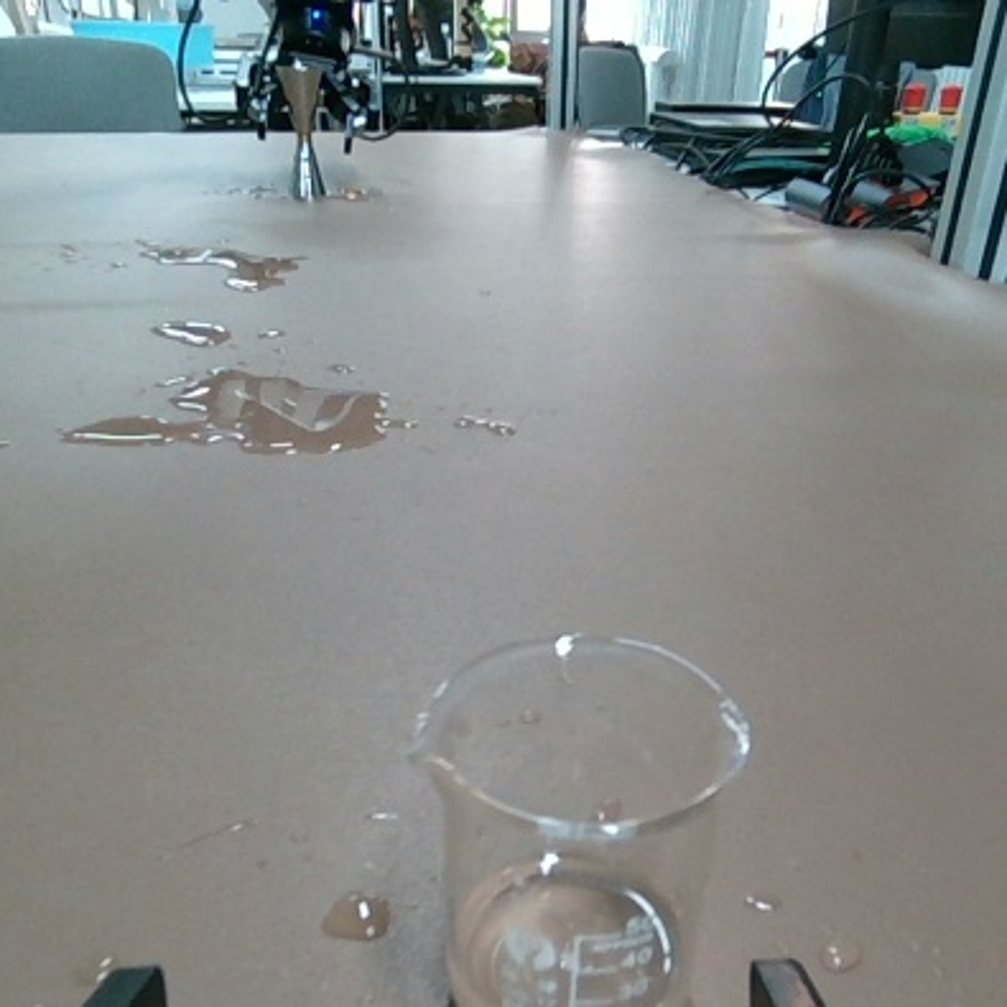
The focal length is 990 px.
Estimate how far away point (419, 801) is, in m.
0.232
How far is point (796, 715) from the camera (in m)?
0.263
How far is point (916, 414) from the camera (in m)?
0.469
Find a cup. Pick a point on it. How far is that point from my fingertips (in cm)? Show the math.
Where the fingertips would meet: at (463, 974), depth ≈ 16.4 cm
Cup: at (582, 753), depth ≈ 24.8 cm
Forward = object depth − fingertip depth = 24.8 − 16.4 = 8.4 cm
Right of the fingertips ≈ 2.4 cm
Down from the fingertips ≈ -2.5 cm
Distance = √(forward² + right² + down²) = √(8.4² + 2.4² + (-2.5)²) = 9.1 cm
